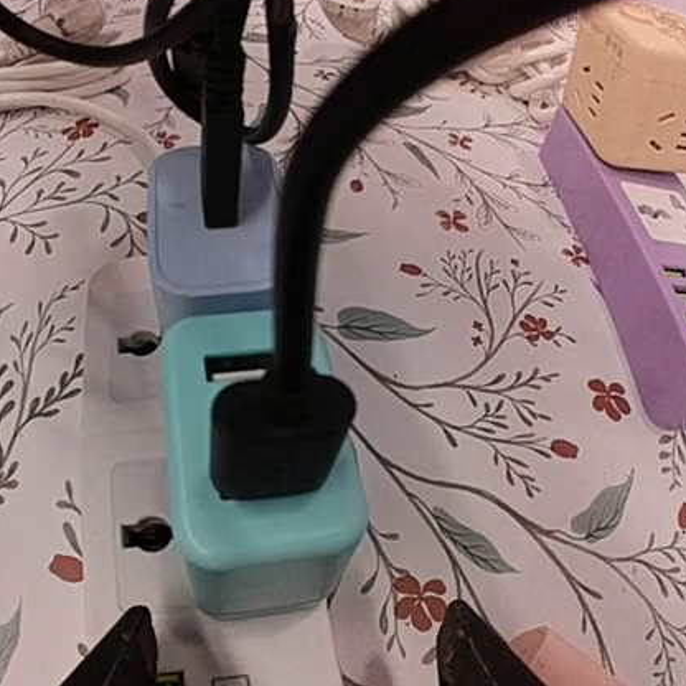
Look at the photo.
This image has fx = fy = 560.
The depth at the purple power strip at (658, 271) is 16.4 cm.
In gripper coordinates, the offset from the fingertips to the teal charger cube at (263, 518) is 0.5 cm to the left, 3.7 cm up and 0.9 cm back.
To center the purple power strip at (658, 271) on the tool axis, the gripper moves 12.7 cm to the right and 4.0 cm up.
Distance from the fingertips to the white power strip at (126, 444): 5.5 cm.
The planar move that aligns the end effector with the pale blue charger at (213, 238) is 1.5 cm to the left and 6.2 cm up.
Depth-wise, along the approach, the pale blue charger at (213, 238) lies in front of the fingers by 3.6 cm.
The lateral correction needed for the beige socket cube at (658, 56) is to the right.
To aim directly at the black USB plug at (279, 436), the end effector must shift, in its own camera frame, up.
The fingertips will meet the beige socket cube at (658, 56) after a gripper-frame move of 13.1 cm to the right, 11.5 cm up and 11.7 cm forward.
